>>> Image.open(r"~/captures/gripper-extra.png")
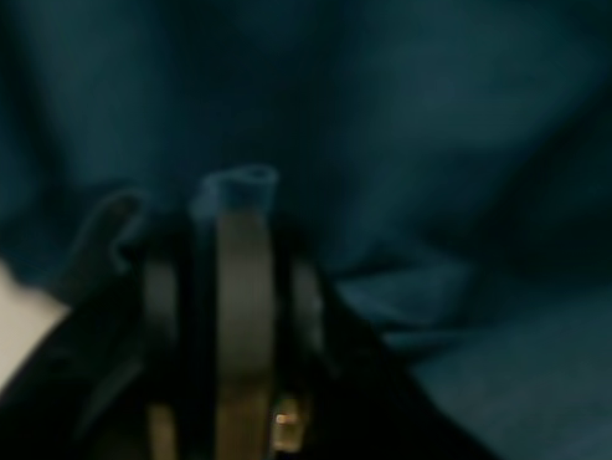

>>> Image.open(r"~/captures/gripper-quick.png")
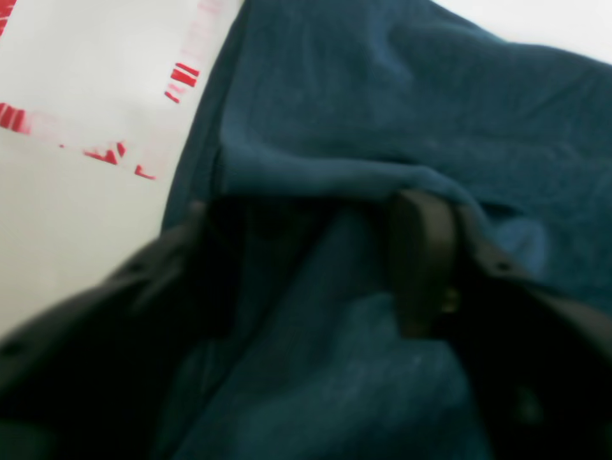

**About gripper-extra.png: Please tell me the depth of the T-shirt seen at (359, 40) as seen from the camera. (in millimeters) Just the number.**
136

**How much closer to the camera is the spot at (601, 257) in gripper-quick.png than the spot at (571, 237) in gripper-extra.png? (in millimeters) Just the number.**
38

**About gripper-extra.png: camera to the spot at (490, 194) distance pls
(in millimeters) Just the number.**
144

